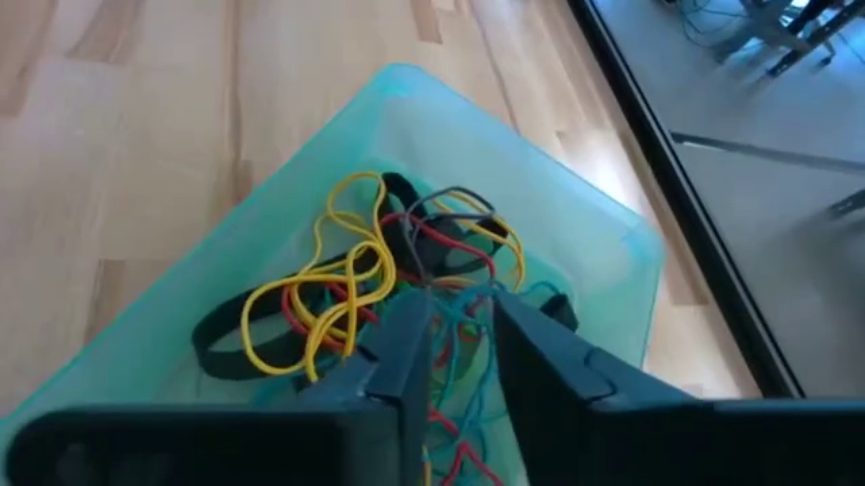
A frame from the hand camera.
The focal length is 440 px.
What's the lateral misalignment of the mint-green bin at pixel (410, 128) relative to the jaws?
About 2.3 centimetres left.

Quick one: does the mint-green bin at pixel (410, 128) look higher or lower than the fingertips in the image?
In the image, the mint-green bin at pixel (410, 128) appears higher than the fingertips.

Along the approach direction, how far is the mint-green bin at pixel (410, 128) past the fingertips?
The mint-green bin at pixel (410, 128): 17.2 centimetres.

